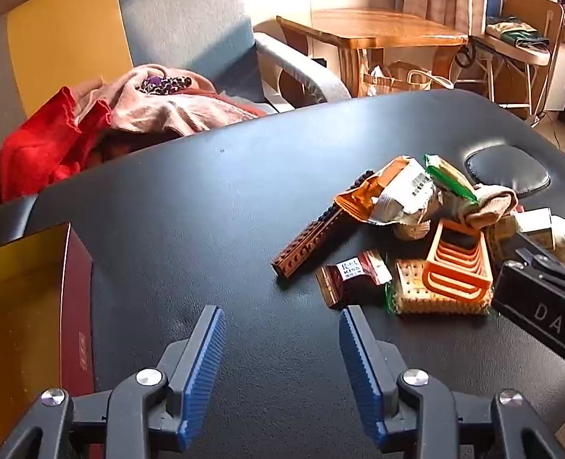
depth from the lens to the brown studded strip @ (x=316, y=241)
12.1 in.
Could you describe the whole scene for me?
A robot gripper with blue-lined fingers reaches over a black padded surface with a small pile of wrappers and other odds and ends on its right side. An open box stands at the left edge. Behind it are a seat with red and pink cloth on it, a wooden table and some bags.
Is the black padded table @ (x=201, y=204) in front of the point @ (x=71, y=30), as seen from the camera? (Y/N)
Y.
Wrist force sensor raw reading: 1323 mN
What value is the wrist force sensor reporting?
1323 mN
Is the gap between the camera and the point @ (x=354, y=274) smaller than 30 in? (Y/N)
Y.
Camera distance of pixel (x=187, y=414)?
2.8 in.
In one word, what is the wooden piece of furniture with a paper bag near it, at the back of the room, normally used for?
Dining
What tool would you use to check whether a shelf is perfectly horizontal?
A spirit level
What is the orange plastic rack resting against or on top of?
It is resting on a pale, bumpy item in the pile on the black surface.
